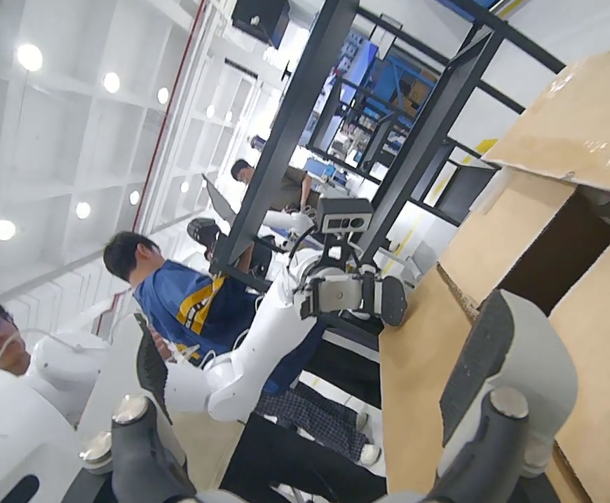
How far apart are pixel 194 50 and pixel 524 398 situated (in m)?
5.138

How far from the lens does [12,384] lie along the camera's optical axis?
14.82 inches

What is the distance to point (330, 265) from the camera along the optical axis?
1.488ft

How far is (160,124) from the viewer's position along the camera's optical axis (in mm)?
4714

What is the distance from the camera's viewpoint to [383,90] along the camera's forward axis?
9.039ft

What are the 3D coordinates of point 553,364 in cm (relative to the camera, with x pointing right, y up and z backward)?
(5.6, -2.6, -7.0)

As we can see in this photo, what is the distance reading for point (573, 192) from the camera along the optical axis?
0.234 metres

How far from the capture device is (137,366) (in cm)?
9.4

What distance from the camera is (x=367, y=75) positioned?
8.927 ft

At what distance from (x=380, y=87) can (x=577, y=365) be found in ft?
9.757

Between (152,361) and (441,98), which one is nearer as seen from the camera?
(152,361)

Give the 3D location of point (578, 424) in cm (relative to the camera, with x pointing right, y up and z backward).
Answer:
(12.5, -8.0, -13.5)

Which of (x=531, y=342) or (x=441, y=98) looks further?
(x=441, y=98)

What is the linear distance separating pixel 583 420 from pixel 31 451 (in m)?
0.460

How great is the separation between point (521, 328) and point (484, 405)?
0.072 feet

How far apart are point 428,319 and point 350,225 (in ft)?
0.543

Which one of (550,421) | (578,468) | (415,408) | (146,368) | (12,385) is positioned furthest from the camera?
(12,385)

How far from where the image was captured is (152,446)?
70 mm

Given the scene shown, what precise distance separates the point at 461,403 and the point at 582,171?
7.88 inches

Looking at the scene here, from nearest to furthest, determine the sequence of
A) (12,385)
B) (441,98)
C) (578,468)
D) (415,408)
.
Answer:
(578,468) < (415,408) < (12,385) < (441,98)

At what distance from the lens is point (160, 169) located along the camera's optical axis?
15.463 feet

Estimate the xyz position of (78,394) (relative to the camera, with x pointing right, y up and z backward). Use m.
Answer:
(-0.334, -0.212, -0.493)
